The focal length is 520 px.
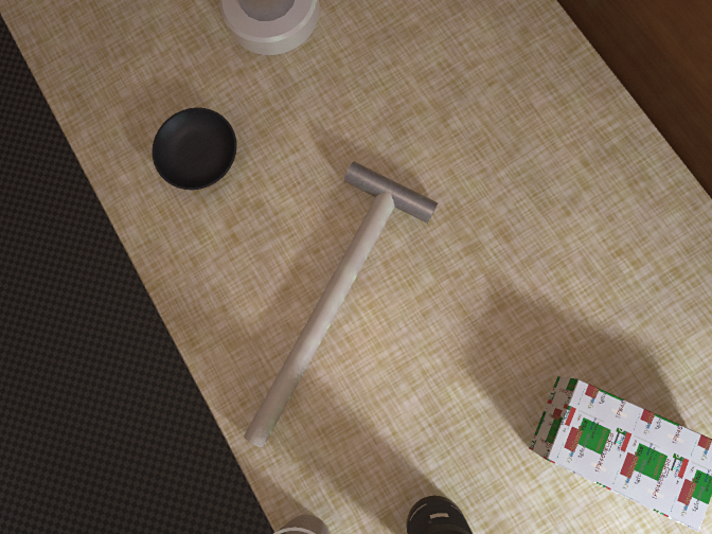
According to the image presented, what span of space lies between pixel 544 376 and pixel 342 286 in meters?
0.24

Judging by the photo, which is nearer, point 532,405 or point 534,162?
point 532,405

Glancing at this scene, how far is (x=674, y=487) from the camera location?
0.50 m

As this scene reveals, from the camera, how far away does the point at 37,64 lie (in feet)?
2.22

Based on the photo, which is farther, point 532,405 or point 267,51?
point 267,51

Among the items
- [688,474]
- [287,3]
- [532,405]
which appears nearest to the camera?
[688,474]

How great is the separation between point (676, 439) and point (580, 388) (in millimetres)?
98

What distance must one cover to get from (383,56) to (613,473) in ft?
1.73

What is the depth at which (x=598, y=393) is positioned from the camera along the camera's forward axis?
52.1 cm

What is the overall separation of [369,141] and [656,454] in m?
0.45

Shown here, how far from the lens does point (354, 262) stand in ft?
1.94

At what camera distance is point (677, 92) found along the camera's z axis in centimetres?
63.8

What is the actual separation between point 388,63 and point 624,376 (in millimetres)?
458

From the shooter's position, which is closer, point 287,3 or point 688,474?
point 688,474

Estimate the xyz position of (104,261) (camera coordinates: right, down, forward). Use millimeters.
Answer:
(-663, -15, 1360)

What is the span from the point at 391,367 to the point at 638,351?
0.27 m

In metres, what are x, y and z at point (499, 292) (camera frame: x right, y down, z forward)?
(0.164, 0.030, 0.603)

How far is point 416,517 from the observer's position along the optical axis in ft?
1.73

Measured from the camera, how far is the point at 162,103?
0.66 metres

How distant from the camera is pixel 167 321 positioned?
0.61 m

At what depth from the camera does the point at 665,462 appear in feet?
1.67

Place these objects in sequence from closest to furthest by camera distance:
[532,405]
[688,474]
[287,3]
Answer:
1. [688,474]
2. [532,405]
3. [287,3]

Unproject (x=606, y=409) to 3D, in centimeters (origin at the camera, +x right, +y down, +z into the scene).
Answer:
(24.4, 13.9, 51.8)
